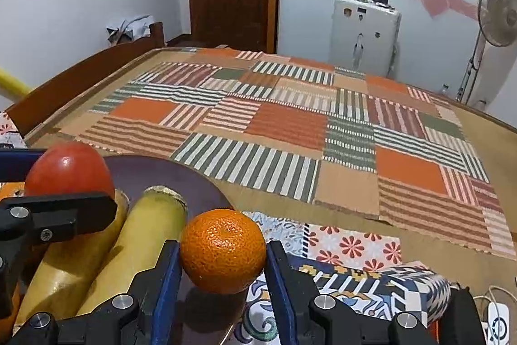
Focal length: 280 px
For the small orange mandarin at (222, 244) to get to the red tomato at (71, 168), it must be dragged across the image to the left.
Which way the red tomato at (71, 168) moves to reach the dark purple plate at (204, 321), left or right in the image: right.
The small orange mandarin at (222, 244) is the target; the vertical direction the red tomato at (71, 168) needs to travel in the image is down.
